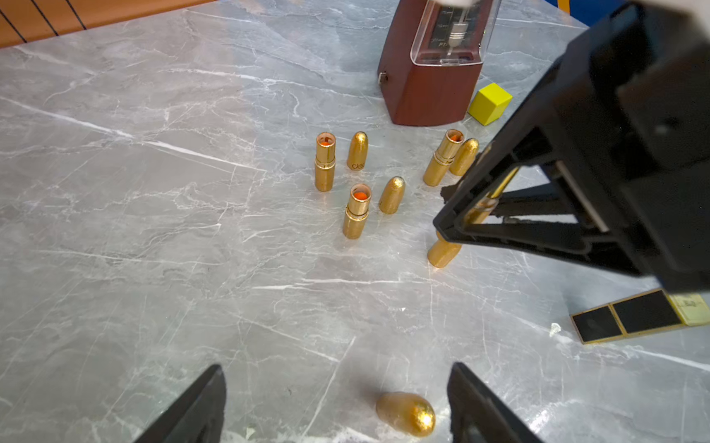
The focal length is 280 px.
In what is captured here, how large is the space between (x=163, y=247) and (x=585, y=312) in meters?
0.35

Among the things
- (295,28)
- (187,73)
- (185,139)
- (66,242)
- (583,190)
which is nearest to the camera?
(583,190)

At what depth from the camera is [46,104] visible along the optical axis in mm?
286

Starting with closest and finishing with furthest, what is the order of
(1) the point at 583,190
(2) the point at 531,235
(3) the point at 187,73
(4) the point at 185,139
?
(1) the point at 583,190 < (2) the point at 531,235 < (4) the point at 185,139 < (3) the point at 187,73

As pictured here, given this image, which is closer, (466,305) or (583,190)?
(583,190)

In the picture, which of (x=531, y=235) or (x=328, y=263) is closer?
(x=531, y=235)

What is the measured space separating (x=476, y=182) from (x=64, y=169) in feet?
1.18

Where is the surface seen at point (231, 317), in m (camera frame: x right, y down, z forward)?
(-0.097, 0.070, 0.212)

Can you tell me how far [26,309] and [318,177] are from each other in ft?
0.80

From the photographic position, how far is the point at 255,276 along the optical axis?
0.751 ft

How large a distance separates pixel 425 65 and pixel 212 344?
0.995 feet

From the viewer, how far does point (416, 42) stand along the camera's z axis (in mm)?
279

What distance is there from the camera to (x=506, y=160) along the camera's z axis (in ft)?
0.35

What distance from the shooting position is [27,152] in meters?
0.26

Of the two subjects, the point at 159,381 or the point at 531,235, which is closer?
the point at 531,235

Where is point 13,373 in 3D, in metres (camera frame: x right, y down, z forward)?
(-0.234, 0.098, 0.176)

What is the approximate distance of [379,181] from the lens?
29.3 cm

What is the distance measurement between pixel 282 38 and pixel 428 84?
233mm

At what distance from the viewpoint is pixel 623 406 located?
222 millimetres

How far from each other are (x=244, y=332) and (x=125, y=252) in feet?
0.40

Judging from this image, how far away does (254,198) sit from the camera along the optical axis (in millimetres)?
264

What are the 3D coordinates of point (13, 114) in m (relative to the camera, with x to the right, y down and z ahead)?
(-0.368, -0.108, 0.275)

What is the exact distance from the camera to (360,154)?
27.8 cm
